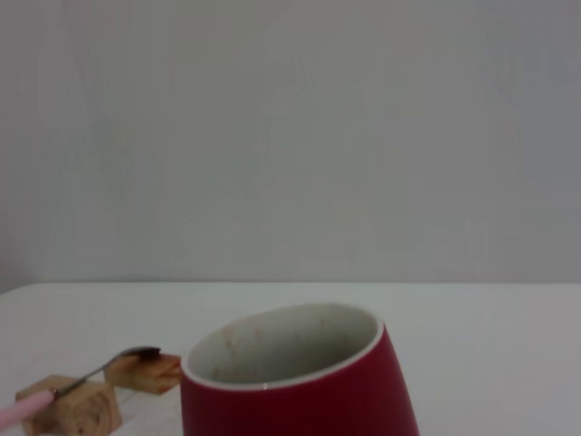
Q: how far away is the point at (214, 45) from the camera in this shot
[metres] Use a full sentence.
A: From the lens, the point at (214, 45) is about 0.51 metres away.
Q: Can you tell how far the point at (347, 157) is from the camera? [metres] Use a full sentence.
A: In camera coordinates, the point at (347, 157) has a depth of 0.49 metres.
Q: How far does the point at (189, 226) sit from the point at (214, 45)? [metres] Use a full sentence.
A: The point at (214, 45) and the point at (189, 226) are 0.20 metres apart.
Q: Check whether the distance from the camera to the point at (189, 226) exceeds 0.27 metres. (Y/N)
A: Y
Q: In this picture, how far from the camera is the point at (191, 97)? [metres] Use a full sentence.
A: Along the camera's viewing axis, the point at (191, 97) is 0.54 metres out.
